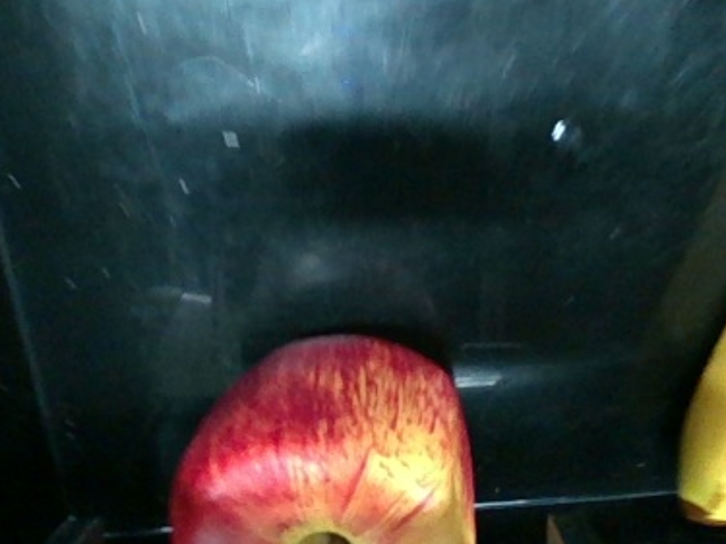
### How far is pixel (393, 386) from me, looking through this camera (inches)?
6.9 inches

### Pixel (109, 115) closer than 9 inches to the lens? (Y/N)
Y

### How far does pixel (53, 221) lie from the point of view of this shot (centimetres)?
19.4 centimetres

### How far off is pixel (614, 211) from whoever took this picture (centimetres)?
19.3 centimetres

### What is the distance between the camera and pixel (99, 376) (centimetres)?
21.1 centimetres

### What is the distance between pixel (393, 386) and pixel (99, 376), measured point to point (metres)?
0.088 metres

